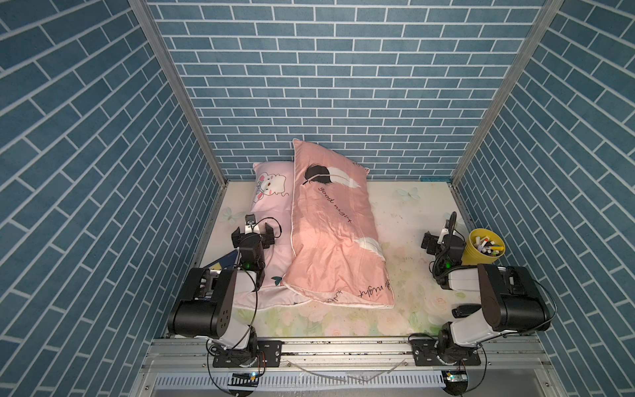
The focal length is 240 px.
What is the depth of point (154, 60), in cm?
79.1
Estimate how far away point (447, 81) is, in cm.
89.0
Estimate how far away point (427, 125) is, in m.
1.03
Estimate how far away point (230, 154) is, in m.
1.14
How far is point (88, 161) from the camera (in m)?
0.57
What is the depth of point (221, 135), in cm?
106.5
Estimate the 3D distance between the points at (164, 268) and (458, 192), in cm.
132.8
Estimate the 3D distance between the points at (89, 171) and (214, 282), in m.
0.40
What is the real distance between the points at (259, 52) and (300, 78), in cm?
15.6
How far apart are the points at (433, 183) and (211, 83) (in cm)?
107.6
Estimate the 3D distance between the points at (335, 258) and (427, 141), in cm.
68.4
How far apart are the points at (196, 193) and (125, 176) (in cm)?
36.4
